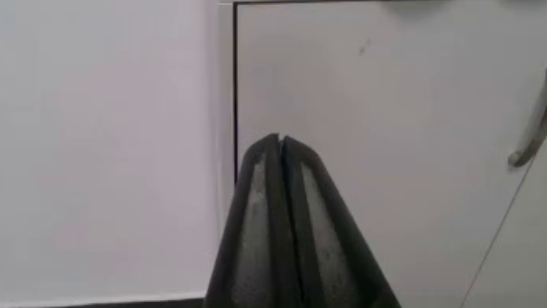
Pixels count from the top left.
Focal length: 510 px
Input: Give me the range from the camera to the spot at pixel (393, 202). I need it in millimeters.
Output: approximately 443 millimeters
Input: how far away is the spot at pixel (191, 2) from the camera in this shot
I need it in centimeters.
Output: approximately 58.4 centimeters
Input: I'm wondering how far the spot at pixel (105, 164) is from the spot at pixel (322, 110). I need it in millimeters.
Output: approximately 432 millimeters
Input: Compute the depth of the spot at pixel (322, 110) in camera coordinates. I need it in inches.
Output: approximately 14.6 inches
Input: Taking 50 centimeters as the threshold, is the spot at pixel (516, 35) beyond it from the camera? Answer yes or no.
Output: no
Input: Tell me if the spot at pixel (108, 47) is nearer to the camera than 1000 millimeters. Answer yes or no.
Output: yes
